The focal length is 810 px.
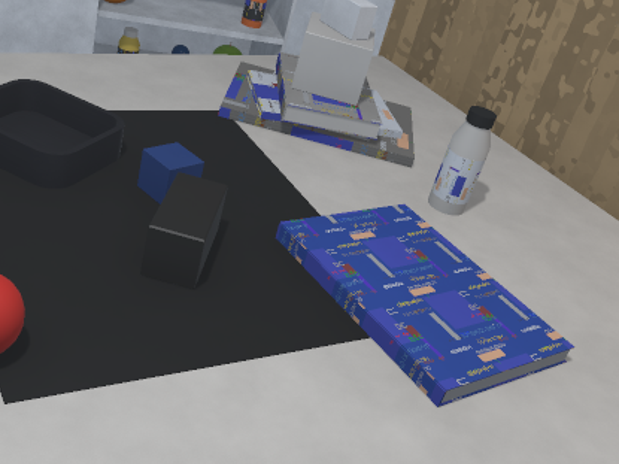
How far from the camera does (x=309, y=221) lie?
79.5cm

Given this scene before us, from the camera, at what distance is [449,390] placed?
25.16 inches

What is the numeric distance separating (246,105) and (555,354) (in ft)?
1.603

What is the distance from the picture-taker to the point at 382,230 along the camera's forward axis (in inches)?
32.18

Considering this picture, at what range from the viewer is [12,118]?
849 mm

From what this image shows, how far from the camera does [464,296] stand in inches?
29.65

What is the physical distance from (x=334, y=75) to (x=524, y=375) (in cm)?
45.3

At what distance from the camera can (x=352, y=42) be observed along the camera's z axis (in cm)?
97.9

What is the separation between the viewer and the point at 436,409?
2.095 ft

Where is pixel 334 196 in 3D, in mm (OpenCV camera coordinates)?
(28, -39, 894)

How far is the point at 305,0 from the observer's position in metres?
1.680

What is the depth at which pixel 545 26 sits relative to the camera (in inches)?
42.77

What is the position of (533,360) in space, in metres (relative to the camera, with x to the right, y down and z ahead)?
(0.190, 0.109, 0.695)

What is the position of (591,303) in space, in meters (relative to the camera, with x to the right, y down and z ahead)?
(0.287, 0.073, 0.839)
